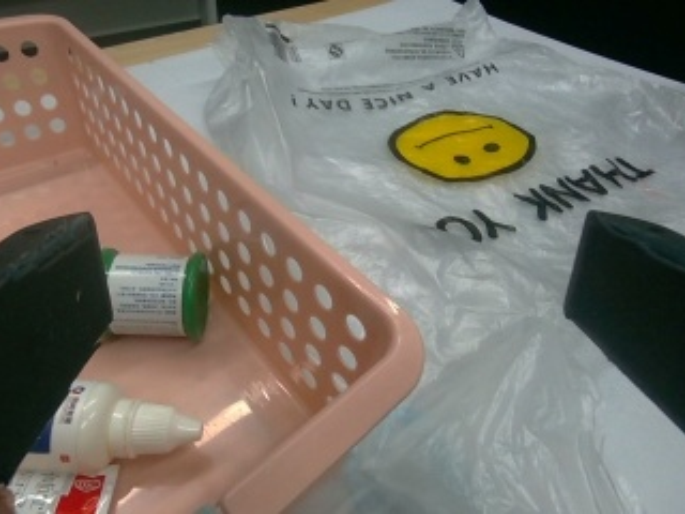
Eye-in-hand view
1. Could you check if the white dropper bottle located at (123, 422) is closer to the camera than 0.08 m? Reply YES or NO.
NO.
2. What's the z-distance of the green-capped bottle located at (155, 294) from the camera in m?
0.184
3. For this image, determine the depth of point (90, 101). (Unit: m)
0.257
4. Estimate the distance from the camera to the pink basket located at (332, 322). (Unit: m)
0.151
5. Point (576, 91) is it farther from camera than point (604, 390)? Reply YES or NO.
YES.
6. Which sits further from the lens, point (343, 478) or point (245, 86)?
point (245, 86)
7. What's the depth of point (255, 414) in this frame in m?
0.188
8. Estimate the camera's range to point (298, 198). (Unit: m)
0.293
